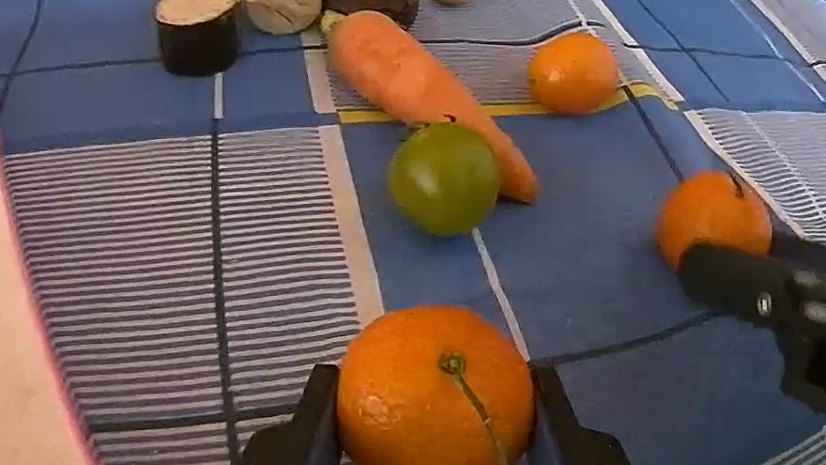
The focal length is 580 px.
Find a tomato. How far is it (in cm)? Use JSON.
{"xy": [444, 170], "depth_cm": 16.3}
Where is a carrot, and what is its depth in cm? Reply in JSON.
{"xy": [371, 51], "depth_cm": 19.8}
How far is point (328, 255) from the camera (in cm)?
16.5
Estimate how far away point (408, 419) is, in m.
0.096
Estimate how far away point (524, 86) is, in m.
0.236
